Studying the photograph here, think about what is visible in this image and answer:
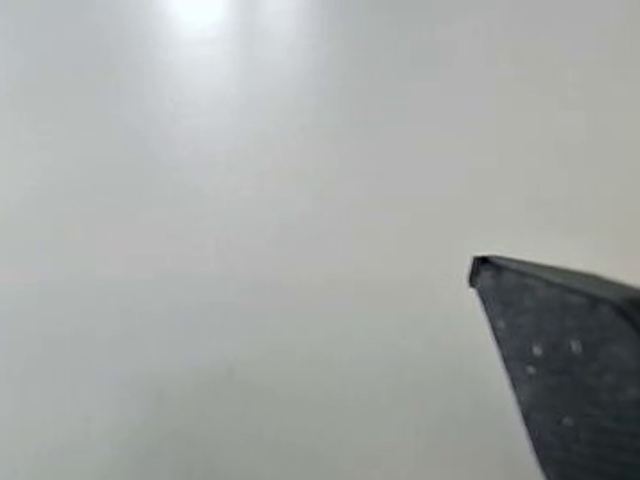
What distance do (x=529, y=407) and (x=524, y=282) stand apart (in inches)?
0.85

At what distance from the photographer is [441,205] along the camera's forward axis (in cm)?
16.1

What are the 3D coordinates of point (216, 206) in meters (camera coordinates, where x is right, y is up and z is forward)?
(-0.032, 0.010, 0.163)

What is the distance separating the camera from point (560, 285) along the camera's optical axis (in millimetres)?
81

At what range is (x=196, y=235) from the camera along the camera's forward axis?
15.3 cm

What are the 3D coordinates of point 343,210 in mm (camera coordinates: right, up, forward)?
(6, 9, 161)

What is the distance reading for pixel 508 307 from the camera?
9.3 cm

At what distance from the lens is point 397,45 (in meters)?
0.248

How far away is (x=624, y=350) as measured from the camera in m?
0.069

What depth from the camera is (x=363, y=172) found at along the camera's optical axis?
0.574 ft

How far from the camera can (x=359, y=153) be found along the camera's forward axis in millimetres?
184

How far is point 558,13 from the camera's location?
266 millimetres

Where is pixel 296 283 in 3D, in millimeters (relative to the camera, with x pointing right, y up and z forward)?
(-6, -11, 138)

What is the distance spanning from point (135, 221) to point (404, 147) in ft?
0.296
